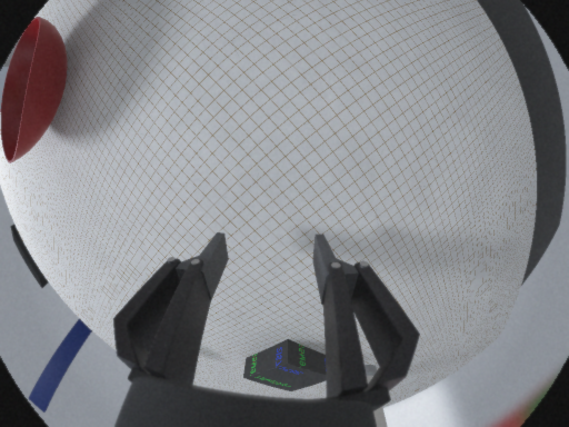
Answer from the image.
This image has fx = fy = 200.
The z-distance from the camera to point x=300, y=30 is 9.9 cm.
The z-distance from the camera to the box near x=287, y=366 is 19.0 cm.
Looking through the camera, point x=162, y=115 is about 12.2 cm away.
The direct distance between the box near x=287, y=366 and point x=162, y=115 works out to 28.9 cm.
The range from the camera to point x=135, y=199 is 15.0 cm.
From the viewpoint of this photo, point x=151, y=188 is 14.6 cm away.
